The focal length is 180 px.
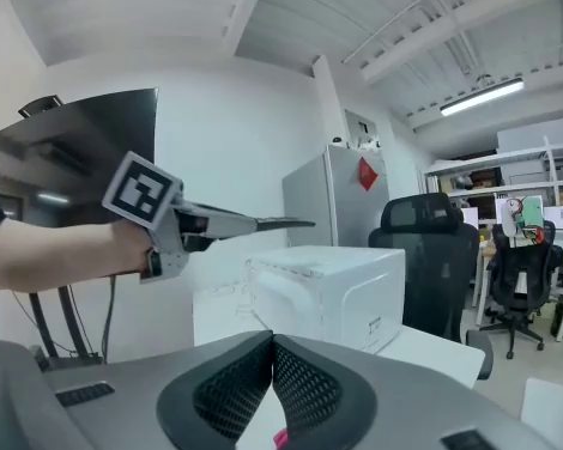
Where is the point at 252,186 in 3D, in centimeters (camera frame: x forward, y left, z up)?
(128.8, 21.0, 28.2)

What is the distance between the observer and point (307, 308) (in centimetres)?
32.0

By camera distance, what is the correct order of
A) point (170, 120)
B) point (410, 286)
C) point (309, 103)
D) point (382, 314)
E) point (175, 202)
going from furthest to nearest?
point (309, 103)
point (170, 120)
point (410, 286)
point (382, 314)
point (175, 202)

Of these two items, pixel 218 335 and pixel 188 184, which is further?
pixel 188 184

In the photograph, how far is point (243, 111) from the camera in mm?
1300

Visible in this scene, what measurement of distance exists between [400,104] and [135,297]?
12.703ft

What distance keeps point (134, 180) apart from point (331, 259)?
1.265ft

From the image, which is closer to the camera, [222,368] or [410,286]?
[222,368]

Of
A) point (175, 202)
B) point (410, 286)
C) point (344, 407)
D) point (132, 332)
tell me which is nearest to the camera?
point (344, 407)

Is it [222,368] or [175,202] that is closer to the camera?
[222,368]

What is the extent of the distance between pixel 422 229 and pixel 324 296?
71.3 cm

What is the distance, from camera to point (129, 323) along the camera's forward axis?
819 millimetres

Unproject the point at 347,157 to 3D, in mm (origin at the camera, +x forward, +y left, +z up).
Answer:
(945, -362, 374)

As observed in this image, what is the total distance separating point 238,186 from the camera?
1244mm

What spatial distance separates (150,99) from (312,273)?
0.834 m

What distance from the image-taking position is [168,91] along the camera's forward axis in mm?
1050

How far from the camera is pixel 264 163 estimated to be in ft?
4.403

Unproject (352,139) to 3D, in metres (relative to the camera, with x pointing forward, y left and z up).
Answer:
(1.497, -0.629, 0.766)

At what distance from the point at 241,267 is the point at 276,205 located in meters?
0.525

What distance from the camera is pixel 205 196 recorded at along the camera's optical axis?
1.137 metres

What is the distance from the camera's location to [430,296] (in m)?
0.634

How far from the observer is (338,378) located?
0.168ft

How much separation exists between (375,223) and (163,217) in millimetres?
1078
